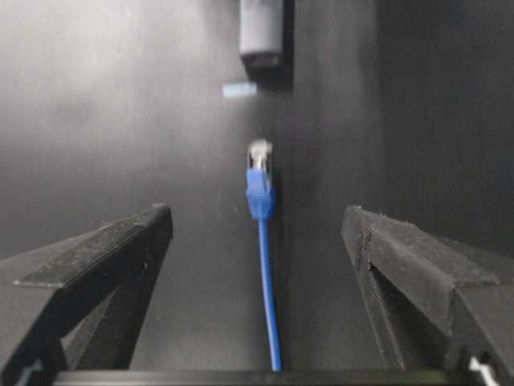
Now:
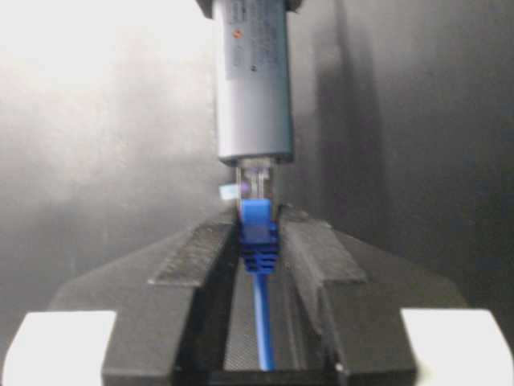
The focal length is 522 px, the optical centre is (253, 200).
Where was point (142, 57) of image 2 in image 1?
out of view
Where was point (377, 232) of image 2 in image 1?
[350, 129]
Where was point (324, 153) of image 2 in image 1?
[313, 63]
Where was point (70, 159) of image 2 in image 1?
[98, 51]
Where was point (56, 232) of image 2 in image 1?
[82, 109]
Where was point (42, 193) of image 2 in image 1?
[71, 77]
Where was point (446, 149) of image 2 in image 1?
[411, 68]
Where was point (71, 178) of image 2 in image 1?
[97, 66]
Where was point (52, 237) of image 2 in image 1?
[78, 114]
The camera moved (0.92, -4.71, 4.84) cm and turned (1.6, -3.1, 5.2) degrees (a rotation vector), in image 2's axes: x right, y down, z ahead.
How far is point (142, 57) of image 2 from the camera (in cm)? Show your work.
Same point in image 1: out of view, so can't triangulate
Estimated depth ≈ 25.0 cm
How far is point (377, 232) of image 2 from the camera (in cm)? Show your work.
Same point in image 1: (350, 129)
Lens distortion: small
Without the rotation = (350, 129) rotated by (-1.6, 3.1, -5.2) degrees = (373, 133)
Parallax in y = 133 - 232 = -99 px
Pixels from centre = 133 - 200 = -67 px
Depth = (focal length * move down - pixels from centre * move ahead) / parallax = (522 * (-4.71) - (-67) * 4.84) / (-99) = (-2458.62 - (-324.28)) / (-99) = -2134.34 / (-99) = 21.6 cm
